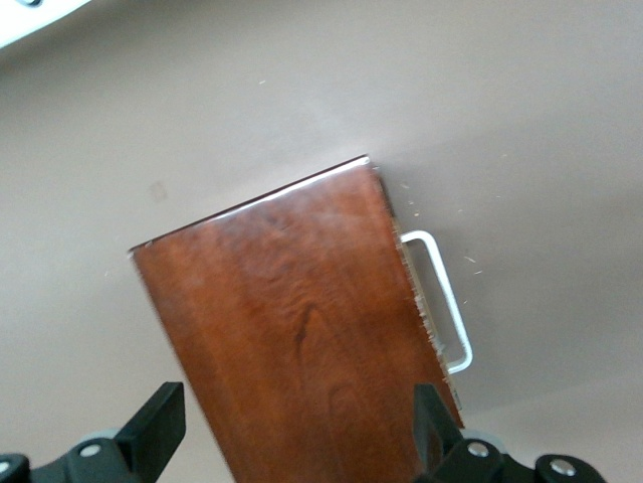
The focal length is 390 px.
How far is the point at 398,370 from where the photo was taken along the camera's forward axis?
38.1 cm

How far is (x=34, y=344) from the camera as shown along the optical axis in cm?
67.1

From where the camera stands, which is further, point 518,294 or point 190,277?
point 518,294

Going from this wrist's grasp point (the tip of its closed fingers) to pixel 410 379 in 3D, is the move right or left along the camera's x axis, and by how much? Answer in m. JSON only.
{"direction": "right", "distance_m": 0.095}

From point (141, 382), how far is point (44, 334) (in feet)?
0.615

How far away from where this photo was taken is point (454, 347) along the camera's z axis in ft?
1.924

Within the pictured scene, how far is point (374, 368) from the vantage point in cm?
38.3

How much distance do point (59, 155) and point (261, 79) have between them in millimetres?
343

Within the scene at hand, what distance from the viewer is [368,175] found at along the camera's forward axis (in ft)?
1.155

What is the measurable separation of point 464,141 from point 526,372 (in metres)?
0.355

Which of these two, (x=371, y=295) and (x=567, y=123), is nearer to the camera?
(x=371, y=295)

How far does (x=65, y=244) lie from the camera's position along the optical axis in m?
0.630

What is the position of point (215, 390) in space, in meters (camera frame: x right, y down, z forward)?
(-0.115, 0.153, 0.409)

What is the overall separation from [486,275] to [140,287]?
539 millimetres

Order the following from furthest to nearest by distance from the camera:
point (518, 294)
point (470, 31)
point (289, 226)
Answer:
point (518, 294), point (470, 31), point (289, 226)

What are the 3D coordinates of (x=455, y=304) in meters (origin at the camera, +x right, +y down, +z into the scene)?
(0.194, 0.086, 0.575)

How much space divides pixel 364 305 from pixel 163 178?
0.393m

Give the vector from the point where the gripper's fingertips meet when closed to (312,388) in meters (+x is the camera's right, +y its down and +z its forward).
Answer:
(-0.002, 0.083, 0.231)

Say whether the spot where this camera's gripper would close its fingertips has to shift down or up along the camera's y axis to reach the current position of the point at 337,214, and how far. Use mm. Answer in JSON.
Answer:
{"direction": "up", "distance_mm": 91}

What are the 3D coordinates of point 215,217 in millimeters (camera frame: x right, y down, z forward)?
(-106, -27, 377)

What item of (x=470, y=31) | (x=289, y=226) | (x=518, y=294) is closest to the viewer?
(x=289, y=226)

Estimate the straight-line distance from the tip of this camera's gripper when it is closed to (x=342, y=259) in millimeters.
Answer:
211

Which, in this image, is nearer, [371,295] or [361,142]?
[371,295]

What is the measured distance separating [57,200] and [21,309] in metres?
0.207

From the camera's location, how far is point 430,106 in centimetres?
53.1

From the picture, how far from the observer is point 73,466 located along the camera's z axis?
0.100 m

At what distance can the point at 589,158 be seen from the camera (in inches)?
20.40
